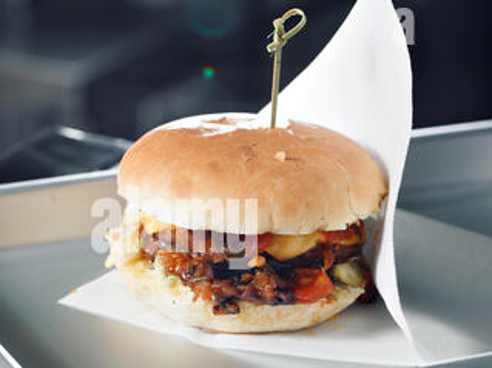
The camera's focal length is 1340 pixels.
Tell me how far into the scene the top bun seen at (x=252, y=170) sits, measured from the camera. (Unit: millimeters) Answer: approx. 557 millimeters
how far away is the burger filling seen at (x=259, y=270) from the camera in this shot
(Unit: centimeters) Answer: approx. 56.4 centimeters
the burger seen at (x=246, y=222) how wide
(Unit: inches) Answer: approx. 4.4 inches
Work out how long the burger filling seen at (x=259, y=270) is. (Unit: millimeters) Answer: approx. 99 millimeters
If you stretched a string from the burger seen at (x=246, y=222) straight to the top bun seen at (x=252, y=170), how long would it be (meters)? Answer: approx. 0.024 meters
